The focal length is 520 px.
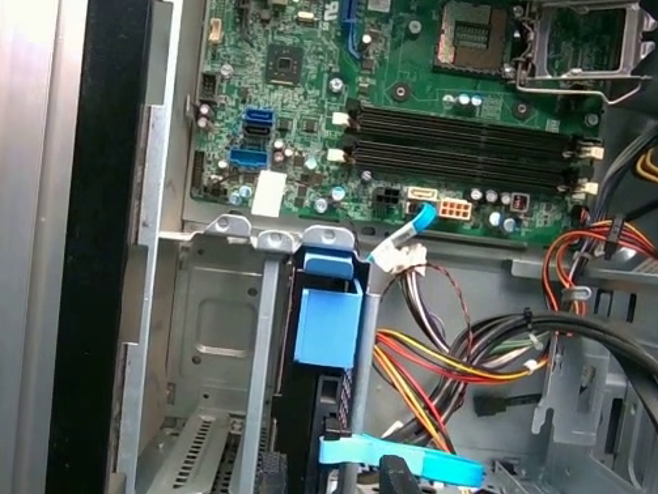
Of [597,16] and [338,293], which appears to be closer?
[338,293]

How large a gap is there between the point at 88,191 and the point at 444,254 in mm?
238

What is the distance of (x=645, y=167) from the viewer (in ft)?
1.00

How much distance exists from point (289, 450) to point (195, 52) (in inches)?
9.07

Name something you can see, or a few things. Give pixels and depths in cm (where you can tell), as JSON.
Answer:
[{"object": "green motherboard", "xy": [403, 88], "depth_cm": 32.5}, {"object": "disk", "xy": [315, 403], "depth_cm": 18.5}, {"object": "ribbed metal table", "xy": [0, 285], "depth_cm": 32.8}, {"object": "light-blue flat cable", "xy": [446, 465]}]

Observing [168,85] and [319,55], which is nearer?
[168,85]

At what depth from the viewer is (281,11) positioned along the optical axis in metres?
0.32

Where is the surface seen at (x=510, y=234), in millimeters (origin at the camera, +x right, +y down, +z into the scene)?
(114, -7, 333)

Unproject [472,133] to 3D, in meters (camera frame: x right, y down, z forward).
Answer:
(0.087, -0.068, 0.324)

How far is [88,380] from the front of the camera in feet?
0.52

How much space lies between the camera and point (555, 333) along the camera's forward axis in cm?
28.9

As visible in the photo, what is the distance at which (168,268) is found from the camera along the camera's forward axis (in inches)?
12.02

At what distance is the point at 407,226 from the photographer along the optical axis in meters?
0.28

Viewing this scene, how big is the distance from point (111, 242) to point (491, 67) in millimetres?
261

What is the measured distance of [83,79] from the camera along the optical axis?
156mm

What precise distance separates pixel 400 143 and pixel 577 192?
111 mm

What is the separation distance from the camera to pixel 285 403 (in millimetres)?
184
